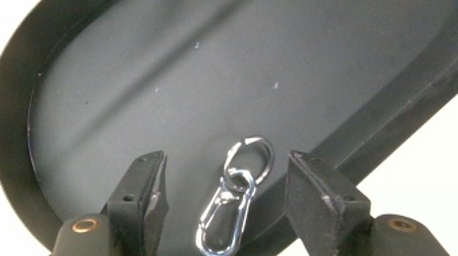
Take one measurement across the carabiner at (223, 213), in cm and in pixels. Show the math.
Actual size ≈ 2.1 cm
Edge pixels: (207, 208), (244, 220)
Apparent size = √((244 - 207)² + (220 - 208)²) = 39 px
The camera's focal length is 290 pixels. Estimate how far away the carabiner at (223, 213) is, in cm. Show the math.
Distance = focal length · actual size / apparent size = 290 · 2.1 / 39 = 15.6 cm
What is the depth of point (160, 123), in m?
0.155
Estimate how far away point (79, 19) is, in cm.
15.3
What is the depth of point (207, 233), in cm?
15.2
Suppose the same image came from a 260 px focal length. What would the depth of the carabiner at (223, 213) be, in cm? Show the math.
Distance = focal length · actual size / apparent size = 260 · 2.1 / 39 = 14.0 cm
